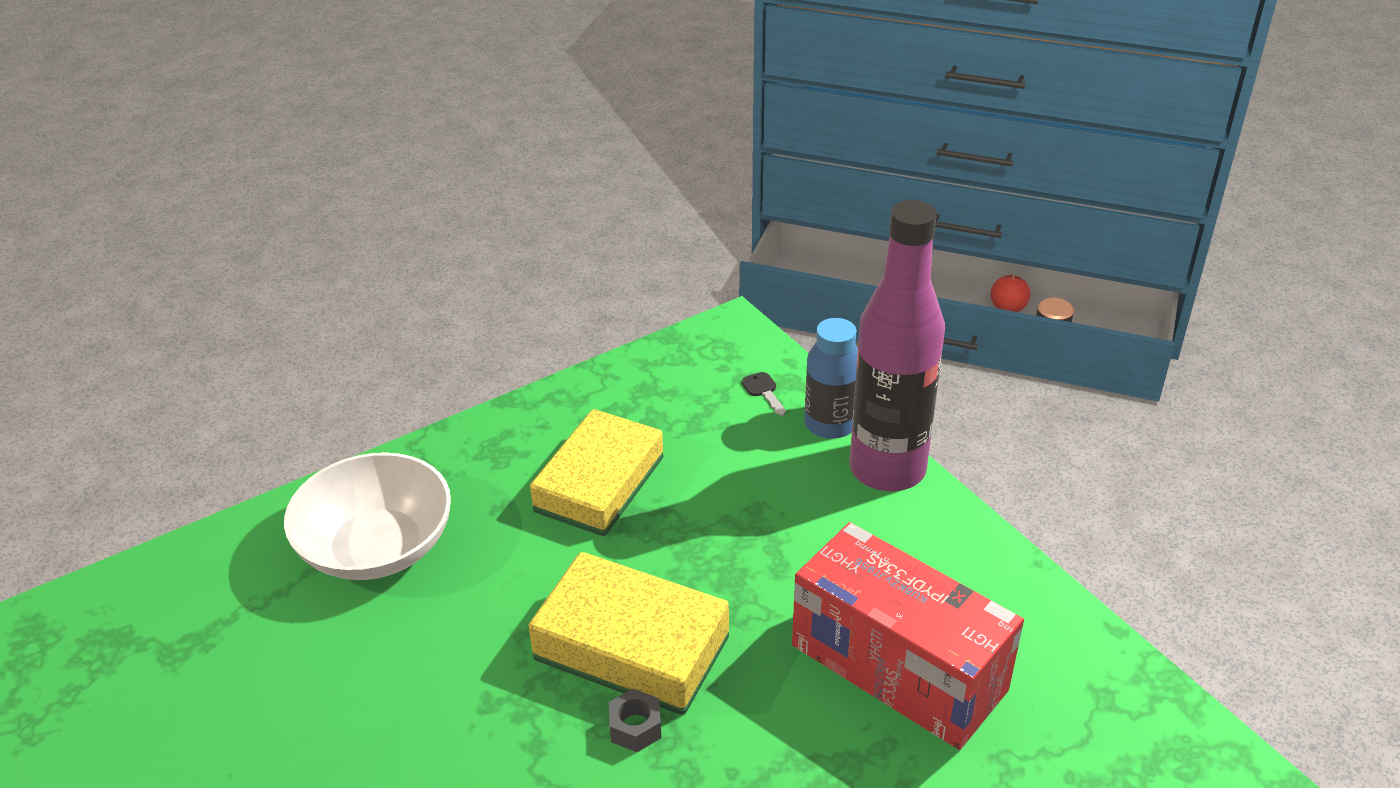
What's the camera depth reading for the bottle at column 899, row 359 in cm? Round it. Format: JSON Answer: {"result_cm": 94}
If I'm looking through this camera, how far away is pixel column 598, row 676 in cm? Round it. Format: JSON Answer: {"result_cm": 89}
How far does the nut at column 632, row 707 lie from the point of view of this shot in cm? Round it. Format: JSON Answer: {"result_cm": 87}
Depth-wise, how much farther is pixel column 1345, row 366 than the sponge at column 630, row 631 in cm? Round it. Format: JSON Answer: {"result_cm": 171}
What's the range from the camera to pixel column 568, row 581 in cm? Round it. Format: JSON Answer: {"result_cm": 91}
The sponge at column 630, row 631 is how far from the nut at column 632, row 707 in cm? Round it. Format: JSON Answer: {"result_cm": 5}
